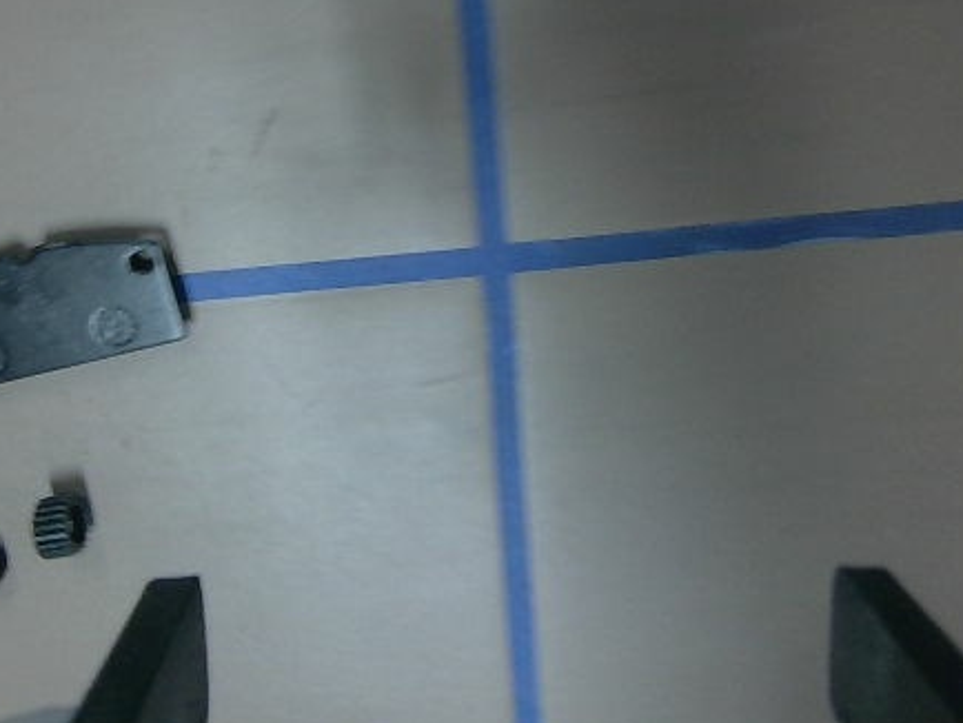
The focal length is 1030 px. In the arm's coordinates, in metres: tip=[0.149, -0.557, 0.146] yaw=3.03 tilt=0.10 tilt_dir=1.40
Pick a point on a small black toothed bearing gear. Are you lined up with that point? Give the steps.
Small black toothed bearing gear: pixel (63, 515)
Going straight down, the gripper lands at: (476, 280)
Gap right in the picture ≈ -0.141 m
Gap up in the picture ≈ -0.077 m
Picture right, in the arm's axes = (cos(yaw), sin(yaw)) = (cos(3.03), sin(3.03)) = (-0.994, 0.111)
Picture up, in the arm's axes = (-sin(yaw), cos(yaw)) = (-0.111, -0.994)
Move = gap right * picture right + gap up * picture up = -0.141 * (-0.994, 0.111) + (-0.077) * (-0.111, -0.994) = (0.149, 0.061) m
New position = tip + move = (0.149, -0.557) + (0.149, 0.061) = (0.298, -0.496) m
Distance to move = sqrt(0.149^2 + 0.061^2) = 0.161 m
Lined up (within 0.02 m)? 0.161 >= 0.02, so no
